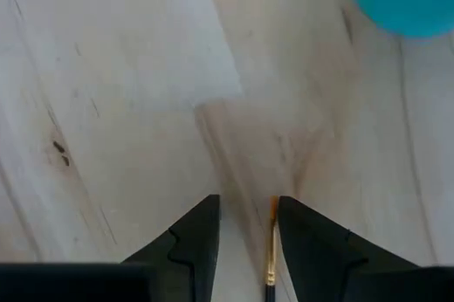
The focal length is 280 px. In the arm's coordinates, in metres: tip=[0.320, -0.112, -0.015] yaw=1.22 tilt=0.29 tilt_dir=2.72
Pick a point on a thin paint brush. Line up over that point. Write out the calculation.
Thin paint brush: at (271, 253)
Where the gripper would land: (250, 206)
Gap right in the image ≈ 0.008 m
Gap up in the image ≈ -0.018 m
Image right, in the arm's axes = (cos(yaw), sin(yaw)) = (cos(1.22), sin(1.22)) = (0.344, 0.939)
Image up, in the arm's axes = (-sin(yaw), cos(yaw)) = (-0.939, 0.344)
Move = gap right × image right + gap up × image up = 0.008 × (0.344, 0.939) + (-0.018) × (-0.939, 0.344) = (0.020, 0.001) m
Goal = tip + move = (0.320, -0.112) + (0.020, 0.001) = (0.340, -0.111) m
Length of the move = √(0.020² + 0.001²) = 0.02002 m
Lined up already (within 0.02 m)? 0.02002 ≥ 0.02, so no
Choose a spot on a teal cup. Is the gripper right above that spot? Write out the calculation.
Teal cup: at (420, 16)
Where the gripper would land: (250, 206)
Gap right in the image ≈ 0.054 m
Gap up in the image ≈ 0.067 m
Image right, in the arm's axes = (cos(yaw), sin(yaw)) = (cos(1.22), sin(1.22)) = (0.344, 0.939)
Image up, in the arm's axes = (-sin(yaw), cos(yaw)) = (-0.939, 0.344)
Move = gap right × image right + gap up × image up = 0.054 × (0.344, 0.939) + 0.067 × (-0.939, 0.344) = (-0.044, 0.074) m
Goal = tip + move = (0.320, -0.112) + (-0.044, 0.074) = (0.276, -0.038) m
Length of the move = √((-0.044)² + 0.074²) = 0.086 m
Lined up (within 0.02 m)? 0.086 ≥ 0.02, so no
